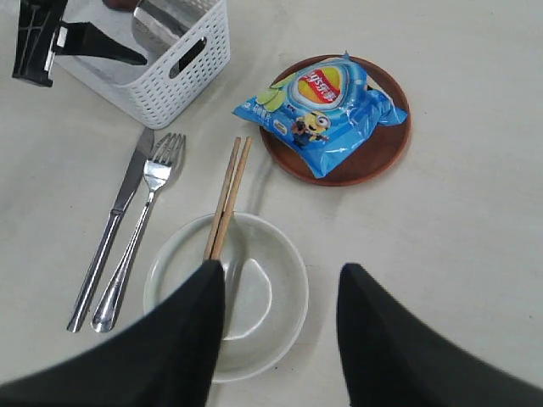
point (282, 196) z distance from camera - 16.0 inches.
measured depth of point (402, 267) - 14.7 inches.
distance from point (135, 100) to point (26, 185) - 6.3 inches.
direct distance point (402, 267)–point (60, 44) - 13.4 inches.
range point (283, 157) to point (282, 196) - 1.5 inches.
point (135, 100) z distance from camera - 14.5 inches.
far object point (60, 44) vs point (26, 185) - Point (26, 185).
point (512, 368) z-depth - 13.4 inches.
